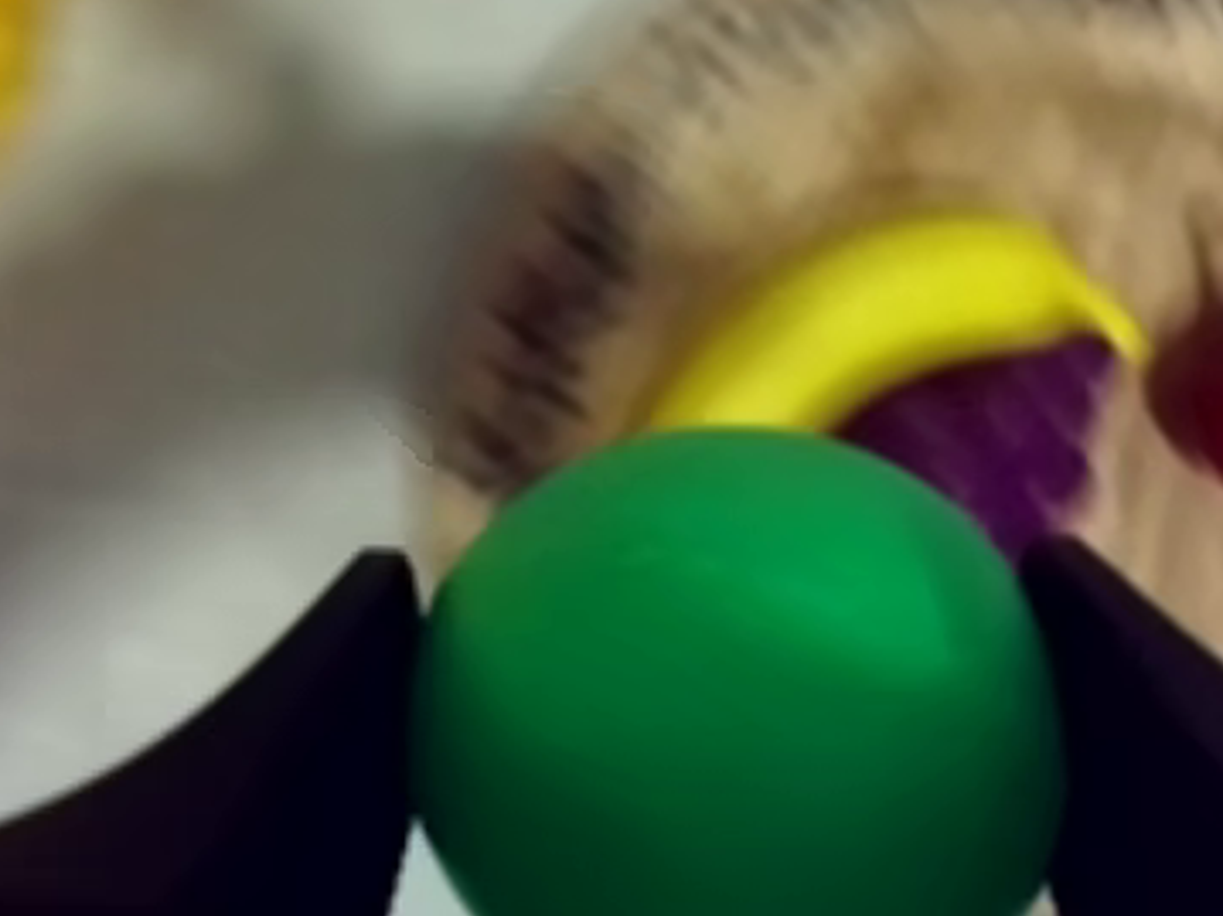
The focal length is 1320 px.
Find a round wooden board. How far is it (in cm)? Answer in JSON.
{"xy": [1044, 45], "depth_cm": 32.6}
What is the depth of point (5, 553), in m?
0.316
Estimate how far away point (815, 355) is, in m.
0.297
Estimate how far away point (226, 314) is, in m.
0.319
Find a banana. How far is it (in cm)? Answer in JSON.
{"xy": [931, 291], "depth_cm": 30.2}
